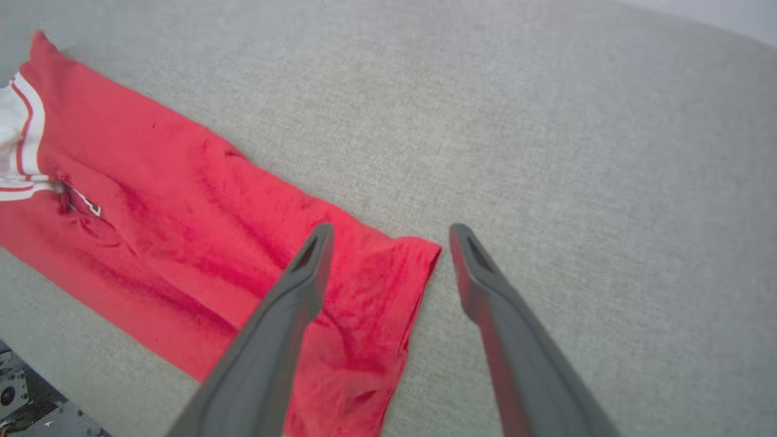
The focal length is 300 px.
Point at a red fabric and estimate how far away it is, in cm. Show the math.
Pixel: (171, 263)
Opposite edges: (147, 346), (246, 159)
Span in the image = sqrt((246 - 147)**2 + (346 - 159)**2) = 212 px
Actual span ~ 13.1 cm
Depth = focal length * actual span / span in the image = 300 * 13.1 / 212 = 18.5 cm
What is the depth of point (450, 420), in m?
0.157
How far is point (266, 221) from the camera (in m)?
0.186
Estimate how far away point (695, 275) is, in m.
0.169
